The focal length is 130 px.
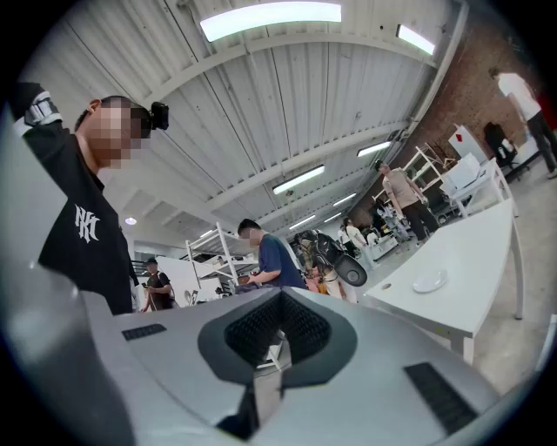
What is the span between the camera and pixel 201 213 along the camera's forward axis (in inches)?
89.23

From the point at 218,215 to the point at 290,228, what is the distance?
10.089 ft

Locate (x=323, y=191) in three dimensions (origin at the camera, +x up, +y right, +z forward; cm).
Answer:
(106.8, 141.9, 418.4)

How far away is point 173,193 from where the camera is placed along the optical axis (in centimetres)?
160.7

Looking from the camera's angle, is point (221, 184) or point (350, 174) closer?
point (221, 184)

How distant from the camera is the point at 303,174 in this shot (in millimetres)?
2510

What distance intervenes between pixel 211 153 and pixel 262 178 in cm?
99.2

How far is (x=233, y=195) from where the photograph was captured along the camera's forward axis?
237.2 centimetres

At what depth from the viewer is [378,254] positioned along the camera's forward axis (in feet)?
10.860

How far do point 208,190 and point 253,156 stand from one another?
40.53 inches

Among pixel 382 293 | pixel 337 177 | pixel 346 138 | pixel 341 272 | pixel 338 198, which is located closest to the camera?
pixel 382 293

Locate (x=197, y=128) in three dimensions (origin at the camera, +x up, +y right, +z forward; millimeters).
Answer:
(1132, -986, 1211)

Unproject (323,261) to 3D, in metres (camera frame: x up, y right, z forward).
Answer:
(-0.465, 0.515, 1.510)

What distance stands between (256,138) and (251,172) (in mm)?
689

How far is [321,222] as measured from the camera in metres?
5.349

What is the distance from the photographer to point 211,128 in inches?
51.36

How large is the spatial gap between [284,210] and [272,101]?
3120 millimetres

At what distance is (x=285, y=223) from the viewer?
17.623 ft

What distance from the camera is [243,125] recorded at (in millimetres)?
1464

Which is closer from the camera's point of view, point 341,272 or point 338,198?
point 341,272

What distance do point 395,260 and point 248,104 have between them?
4091 mm

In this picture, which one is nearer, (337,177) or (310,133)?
(310,133)

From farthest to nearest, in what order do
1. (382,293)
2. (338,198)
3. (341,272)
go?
(338,198) > (341,272) > (382,293)
